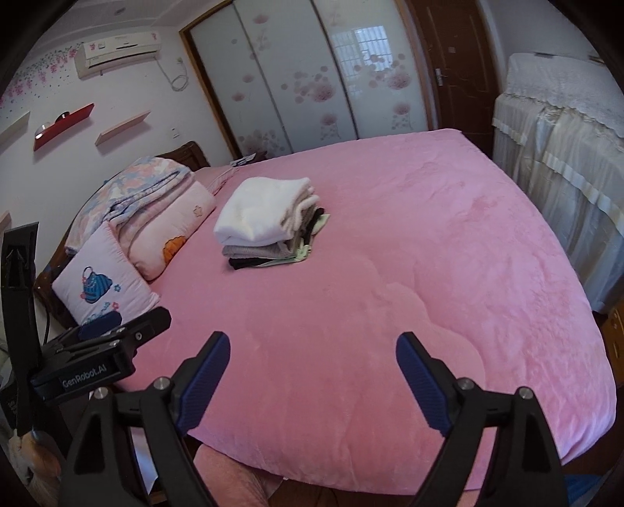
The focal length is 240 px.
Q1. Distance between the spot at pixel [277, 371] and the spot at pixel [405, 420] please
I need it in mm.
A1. Around 252 mm, point to point.

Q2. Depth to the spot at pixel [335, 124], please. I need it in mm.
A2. Approximately 1990 mm.

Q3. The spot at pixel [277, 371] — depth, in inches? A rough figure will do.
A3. The spot at pixel [277, 371] sits about 17 in away.

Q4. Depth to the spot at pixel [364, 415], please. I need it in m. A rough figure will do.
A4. Approximately 0.32 m.

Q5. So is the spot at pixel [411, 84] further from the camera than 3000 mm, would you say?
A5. no

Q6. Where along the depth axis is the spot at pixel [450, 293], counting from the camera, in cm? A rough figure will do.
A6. The depth is 42 cm.

